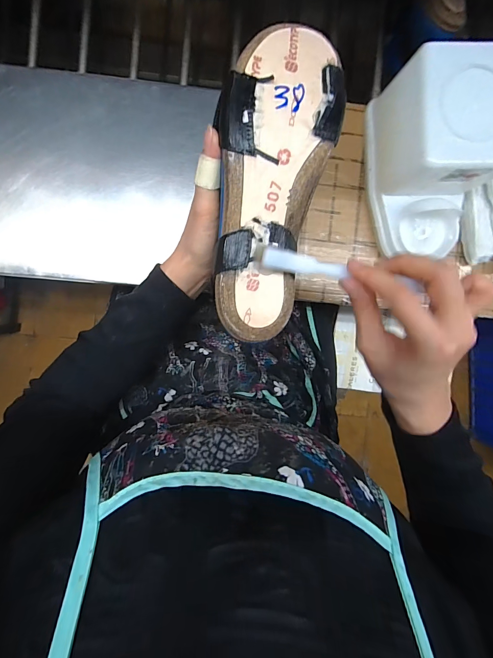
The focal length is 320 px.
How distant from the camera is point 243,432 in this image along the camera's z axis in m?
0.22

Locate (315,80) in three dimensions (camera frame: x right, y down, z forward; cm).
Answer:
(4.9, -17.8, 22.1)

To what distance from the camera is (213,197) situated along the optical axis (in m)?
0.24

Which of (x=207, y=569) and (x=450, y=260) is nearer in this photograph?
(x=207, y=569)

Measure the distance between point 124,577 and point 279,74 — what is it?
0.30 metres

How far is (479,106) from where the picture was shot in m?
0.28

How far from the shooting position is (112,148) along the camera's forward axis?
1.141ft

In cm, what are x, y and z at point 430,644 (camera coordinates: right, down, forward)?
(8.7, 15.0, 17.2)

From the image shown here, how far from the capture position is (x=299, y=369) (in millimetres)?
459

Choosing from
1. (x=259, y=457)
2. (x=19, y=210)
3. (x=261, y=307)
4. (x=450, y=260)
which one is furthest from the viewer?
(x=450, y=260)

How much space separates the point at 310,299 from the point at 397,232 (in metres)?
0.12

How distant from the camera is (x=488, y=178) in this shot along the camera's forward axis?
1.146 ft

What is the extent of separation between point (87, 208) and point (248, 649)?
1.269 feet

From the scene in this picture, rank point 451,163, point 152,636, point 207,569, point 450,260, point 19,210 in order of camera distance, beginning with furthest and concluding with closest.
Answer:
point 450,260, point 19,210, point 451,163, point 207,569, point 152,636

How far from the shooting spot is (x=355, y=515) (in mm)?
207

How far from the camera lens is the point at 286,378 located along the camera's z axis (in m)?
0.41

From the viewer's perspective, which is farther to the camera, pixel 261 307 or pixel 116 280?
pixel 116 280

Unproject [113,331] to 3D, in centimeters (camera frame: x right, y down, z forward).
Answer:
(-12.3, 0.1, 29.2)

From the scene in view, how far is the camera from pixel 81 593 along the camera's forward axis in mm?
145

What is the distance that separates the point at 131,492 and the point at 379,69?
54.7cm

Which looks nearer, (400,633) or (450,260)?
(400,633)

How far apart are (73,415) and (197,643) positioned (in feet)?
0.70

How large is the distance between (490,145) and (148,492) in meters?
0.38
